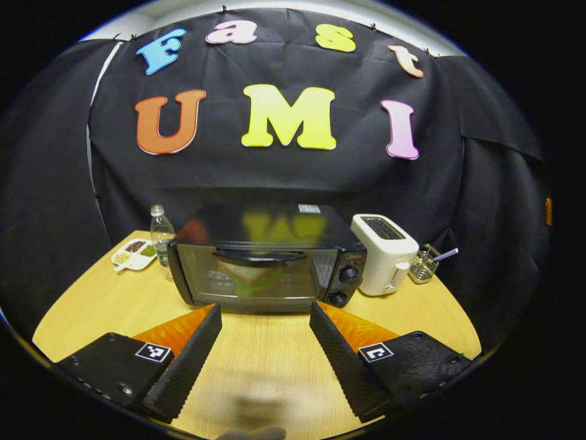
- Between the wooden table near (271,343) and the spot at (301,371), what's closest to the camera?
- The spot at (301,371)
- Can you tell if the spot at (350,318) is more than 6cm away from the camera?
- Yes
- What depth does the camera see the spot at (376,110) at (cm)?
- About 59.1cm
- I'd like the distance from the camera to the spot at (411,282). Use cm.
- About 44.1cm
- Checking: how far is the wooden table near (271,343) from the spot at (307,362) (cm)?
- About 7.8cm
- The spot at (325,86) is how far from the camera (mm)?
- About 549mm
